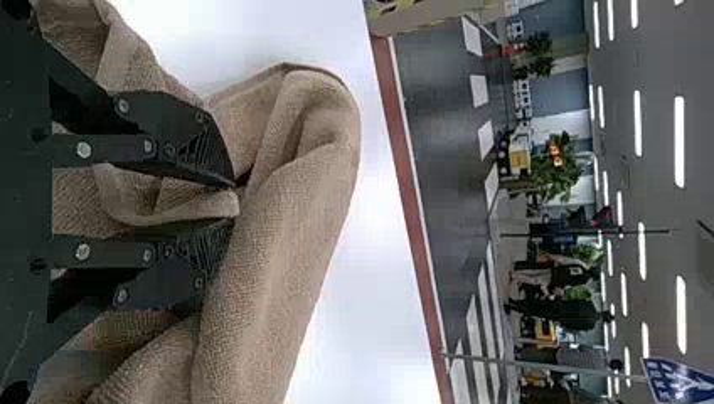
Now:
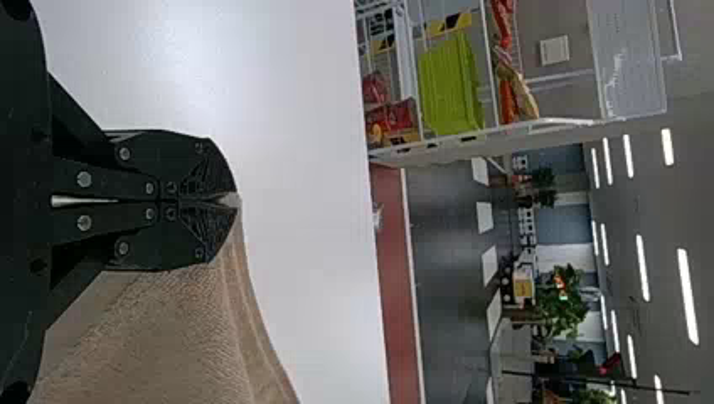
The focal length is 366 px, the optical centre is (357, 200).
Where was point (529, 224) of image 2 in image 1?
[525, 97]
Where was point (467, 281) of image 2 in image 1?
[464, 156]
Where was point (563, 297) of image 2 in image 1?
[557, 163]
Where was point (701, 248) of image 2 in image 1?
[699, 92]
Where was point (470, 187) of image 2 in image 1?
[463, 59]
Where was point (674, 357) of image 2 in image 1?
[659, 204]
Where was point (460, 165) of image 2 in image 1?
[451, 34]
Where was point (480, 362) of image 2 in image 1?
[480, 229]
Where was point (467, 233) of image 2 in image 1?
[461, 108]
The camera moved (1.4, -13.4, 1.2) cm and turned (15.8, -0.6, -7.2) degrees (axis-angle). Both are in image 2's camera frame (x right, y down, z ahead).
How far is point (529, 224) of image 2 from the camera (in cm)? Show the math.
Match in image 1: (525, 97)
Lens distortion: small
Corrected for the turn = (525, 97) rotated by (-15.8, 0.6, 7.2) degrees = (530, 221)
Shift in y = 221 − 224 = -3 px, too small to triangulate
Estimated depth ≈ 1133.6 cm
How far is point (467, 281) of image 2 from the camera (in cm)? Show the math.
Match in image 1: (464, 156)
Lens distortion: small
Corrected for the turn = (464, 156) rotated by (-15.8, 0.6, 7.2) degrees = (468, 272)
Shift in y = 272 − 281 = -9 px, too small to triangulate
Estimated depth ≈ 499.6 cm
